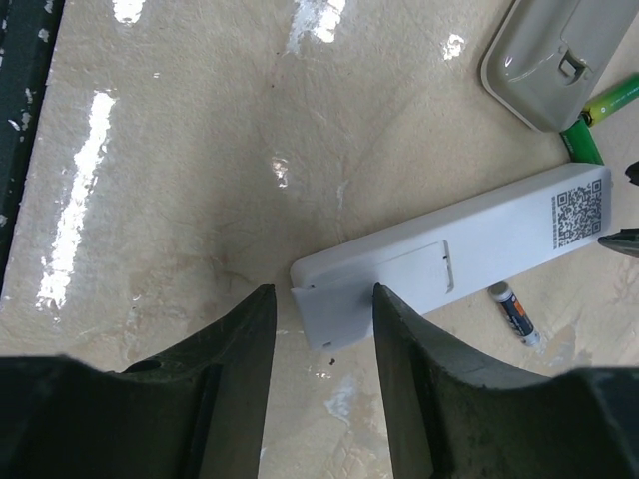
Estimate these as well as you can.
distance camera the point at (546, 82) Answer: 15.0 cm
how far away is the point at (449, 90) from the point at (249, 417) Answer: 14.3 cm
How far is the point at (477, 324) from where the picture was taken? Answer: 20.1 cm
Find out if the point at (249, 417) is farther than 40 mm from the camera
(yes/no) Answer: yes
